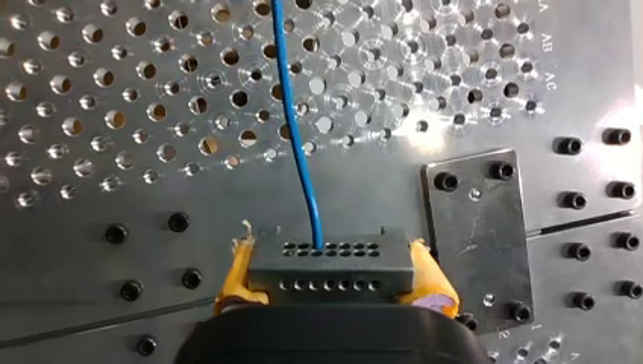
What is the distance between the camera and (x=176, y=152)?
0.23 meters

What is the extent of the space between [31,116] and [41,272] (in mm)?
77

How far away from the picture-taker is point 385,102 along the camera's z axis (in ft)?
0.77

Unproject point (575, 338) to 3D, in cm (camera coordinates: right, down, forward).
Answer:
(14.8, 8.5, 27.0)

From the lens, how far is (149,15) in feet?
0.71

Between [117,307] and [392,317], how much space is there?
7.91 inches

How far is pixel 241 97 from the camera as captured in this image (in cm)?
23.0

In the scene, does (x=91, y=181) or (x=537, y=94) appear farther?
(x=537, y=94)

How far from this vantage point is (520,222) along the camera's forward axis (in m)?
0.25

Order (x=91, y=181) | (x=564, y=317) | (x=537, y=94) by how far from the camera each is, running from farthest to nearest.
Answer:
1. (x=564, y=317)
2. (x=537, y=94)
3. (x=91, y=181)

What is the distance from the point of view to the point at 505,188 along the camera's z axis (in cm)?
24.5

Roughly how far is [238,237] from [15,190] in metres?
0.11

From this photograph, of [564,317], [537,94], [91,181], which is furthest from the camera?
[564,317]

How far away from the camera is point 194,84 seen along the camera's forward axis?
0.22 m

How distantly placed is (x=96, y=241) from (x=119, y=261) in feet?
0.05

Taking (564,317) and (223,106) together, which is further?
(564,317)

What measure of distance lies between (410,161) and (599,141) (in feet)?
0.35

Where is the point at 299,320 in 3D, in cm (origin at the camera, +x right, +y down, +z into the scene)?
(-0.4, 2.1, 7.5)

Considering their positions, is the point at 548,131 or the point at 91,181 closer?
the point at 91,181

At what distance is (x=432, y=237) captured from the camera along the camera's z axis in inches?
9.74

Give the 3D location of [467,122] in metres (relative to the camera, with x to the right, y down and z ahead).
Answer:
(0.076, -0.038, 0.242)

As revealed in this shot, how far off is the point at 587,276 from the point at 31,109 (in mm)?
307

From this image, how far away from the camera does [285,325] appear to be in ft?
0.24
